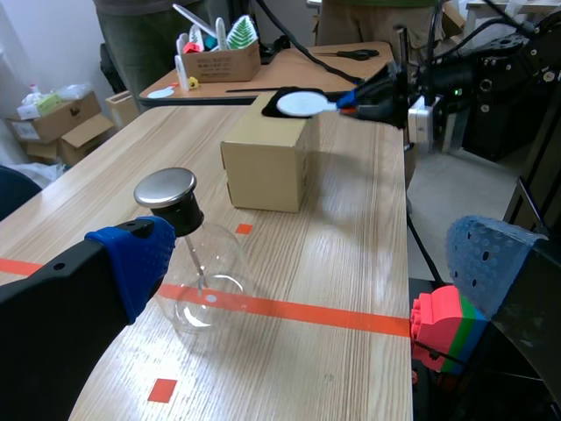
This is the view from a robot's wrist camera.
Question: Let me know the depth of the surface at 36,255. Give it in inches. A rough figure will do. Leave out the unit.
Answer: 18

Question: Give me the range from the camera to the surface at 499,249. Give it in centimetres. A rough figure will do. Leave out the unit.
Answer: 8

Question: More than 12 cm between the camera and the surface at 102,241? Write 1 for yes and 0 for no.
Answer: 0

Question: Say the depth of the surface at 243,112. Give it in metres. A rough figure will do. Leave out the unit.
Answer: 0.78

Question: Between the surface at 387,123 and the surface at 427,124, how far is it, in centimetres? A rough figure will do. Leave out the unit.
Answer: 9

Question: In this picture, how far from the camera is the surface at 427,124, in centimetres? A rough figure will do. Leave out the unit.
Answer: 37

